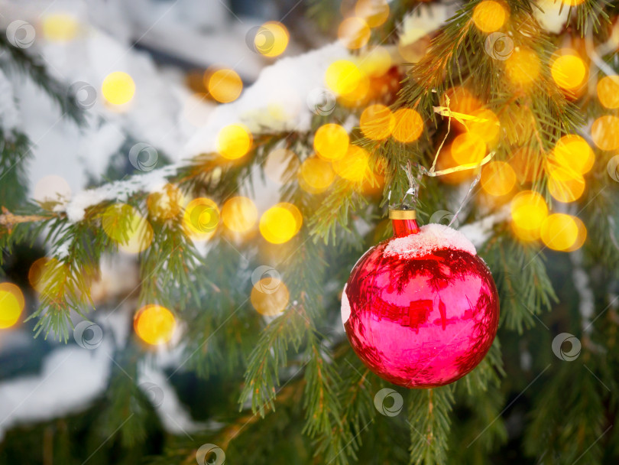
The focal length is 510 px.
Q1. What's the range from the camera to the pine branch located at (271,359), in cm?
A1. 24.4 cm

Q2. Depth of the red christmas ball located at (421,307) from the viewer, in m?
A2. 0.186 m

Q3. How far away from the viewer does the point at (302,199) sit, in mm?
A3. 272 mm

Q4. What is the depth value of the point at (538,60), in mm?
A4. 193 mm

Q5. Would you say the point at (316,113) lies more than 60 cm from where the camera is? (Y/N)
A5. N

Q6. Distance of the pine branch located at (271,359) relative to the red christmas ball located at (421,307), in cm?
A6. 8.9 cm

